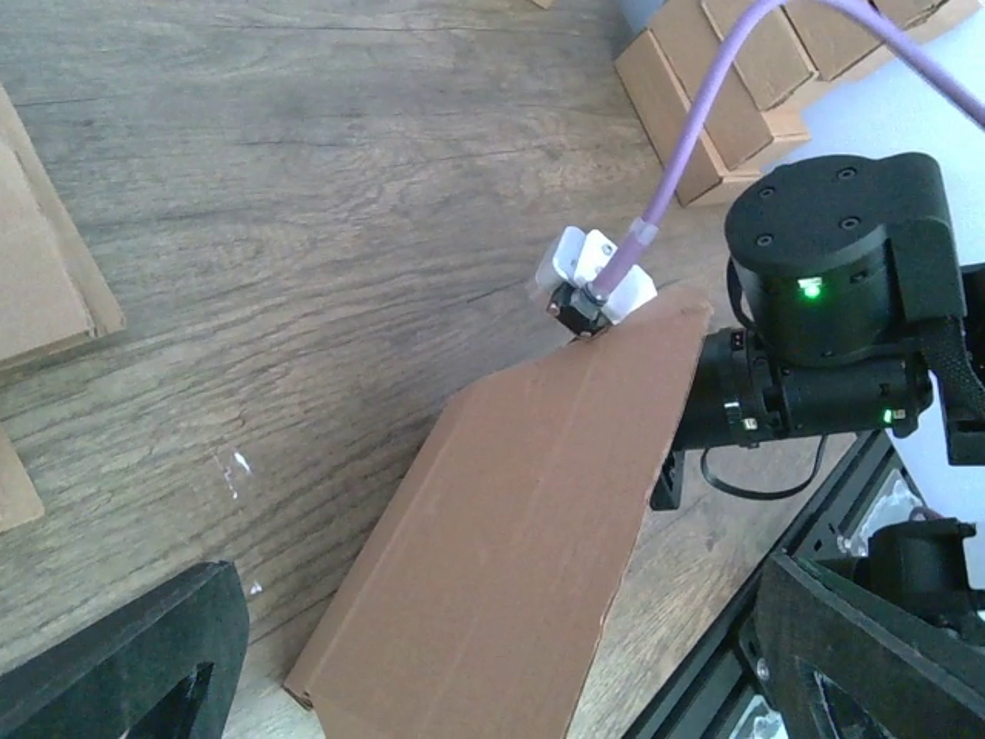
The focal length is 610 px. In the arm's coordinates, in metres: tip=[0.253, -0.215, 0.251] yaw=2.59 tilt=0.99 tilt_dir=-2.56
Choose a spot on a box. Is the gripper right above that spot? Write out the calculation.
Box: pixel (459, 630)
Where the gripper would land: (222, 631)
Gap right in the image ≈ 0.054 m
Gap up in the image ≈ -0.001 m
Image right, in the arm's axes = (cos(yaw), sin(yaw)) = (cos(2.59), sin(2.59)) = (-0.852, 0.524)
Image up, in the arm's axes = (-sin(yaw), cos(yaw)) = (-0.524, -0.852)
Move = gap right × image right + gap up × image up = 0.054 × (-0.852, 0.524) + (-0.001) × (-0.524, -0.852) = (-0.045, 0.029) m
New position = tip + move = (0.253, -0.215) + (-0.045, 0.029) = (0.208, -0.186) m
Distance to move = √((-0.045)² + 0.029²) = 0.054 m
Lined up (within 0.02 m)? 0.054 ≥ 0.02, so no
